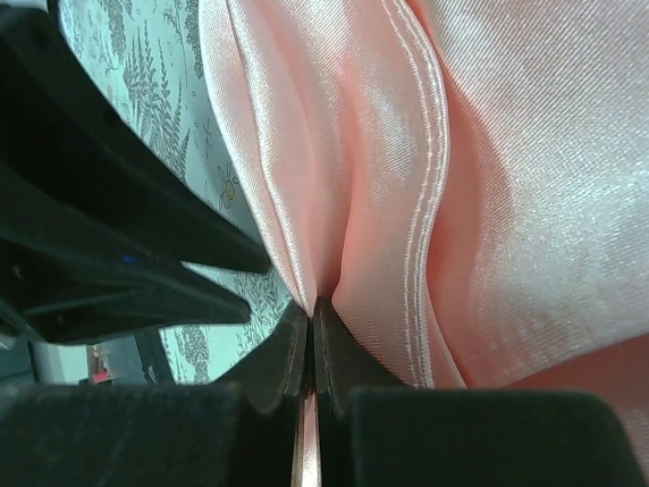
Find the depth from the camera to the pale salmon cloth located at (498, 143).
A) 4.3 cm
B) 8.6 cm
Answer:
B)
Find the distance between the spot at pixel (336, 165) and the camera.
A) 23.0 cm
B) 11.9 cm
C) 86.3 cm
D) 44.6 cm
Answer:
B)
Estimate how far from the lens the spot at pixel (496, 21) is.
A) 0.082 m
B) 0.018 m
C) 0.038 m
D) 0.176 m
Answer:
A)
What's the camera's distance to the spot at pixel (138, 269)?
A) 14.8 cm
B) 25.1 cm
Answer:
A)
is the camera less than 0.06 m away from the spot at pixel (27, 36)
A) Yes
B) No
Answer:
B)
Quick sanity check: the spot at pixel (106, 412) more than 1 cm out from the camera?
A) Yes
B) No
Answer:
A)
